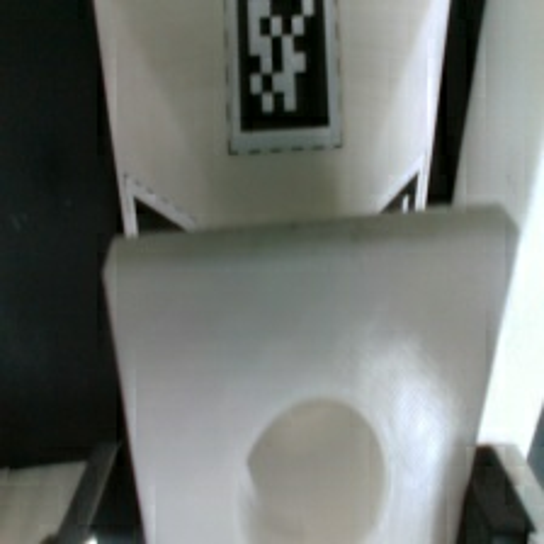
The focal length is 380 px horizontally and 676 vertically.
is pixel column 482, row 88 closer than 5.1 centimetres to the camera No
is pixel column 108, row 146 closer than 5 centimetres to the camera No
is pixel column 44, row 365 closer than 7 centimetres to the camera No
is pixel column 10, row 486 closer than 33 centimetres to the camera Yes
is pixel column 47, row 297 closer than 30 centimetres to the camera Yes
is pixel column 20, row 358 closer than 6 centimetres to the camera No
